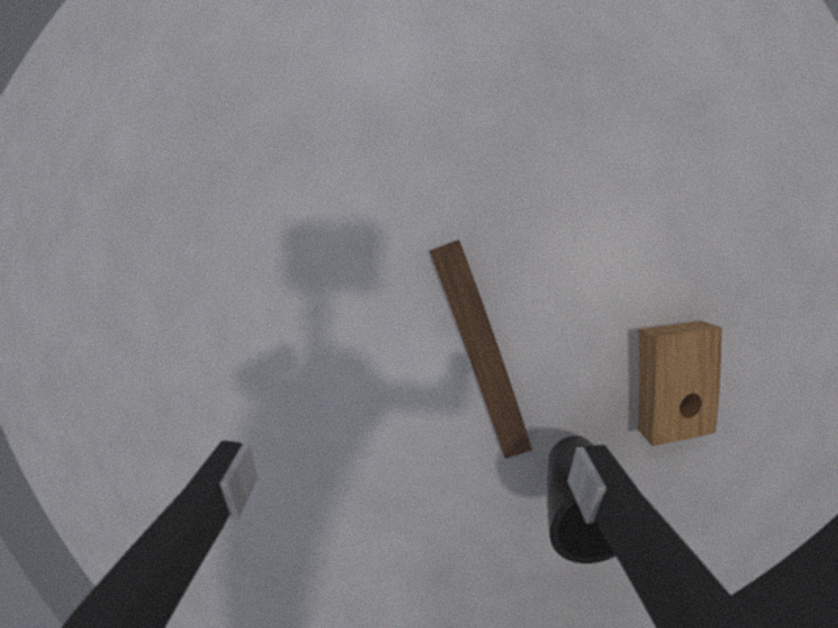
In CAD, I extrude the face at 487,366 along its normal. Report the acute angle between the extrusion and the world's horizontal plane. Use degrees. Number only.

90

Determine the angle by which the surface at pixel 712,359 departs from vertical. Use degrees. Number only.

90

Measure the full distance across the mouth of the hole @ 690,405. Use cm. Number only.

1.7

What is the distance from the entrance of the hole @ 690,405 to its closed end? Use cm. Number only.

2.1

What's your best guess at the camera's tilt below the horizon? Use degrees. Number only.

79

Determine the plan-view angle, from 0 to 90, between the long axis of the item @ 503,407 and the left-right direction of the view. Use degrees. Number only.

69

